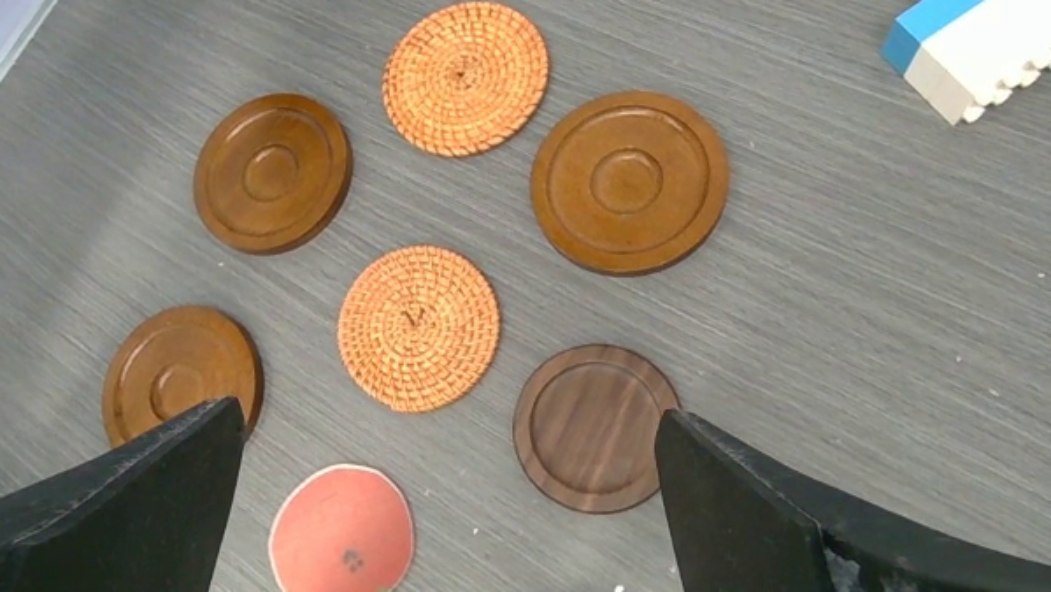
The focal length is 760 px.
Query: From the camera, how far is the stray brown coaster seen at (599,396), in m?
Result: 0.407 m.
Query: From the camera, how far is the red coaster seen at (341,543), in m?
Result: 0.430 m.
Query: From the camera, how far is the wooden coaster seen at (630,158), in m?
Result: 0.434 m.
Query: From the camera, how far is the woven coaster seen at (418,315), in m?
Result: 0.445 m.
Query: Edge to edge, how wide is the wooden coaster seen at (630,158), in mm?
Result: 107 mm.
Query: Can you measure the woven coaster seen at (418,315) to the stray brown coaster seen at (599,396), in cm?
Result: 11.5 cm.
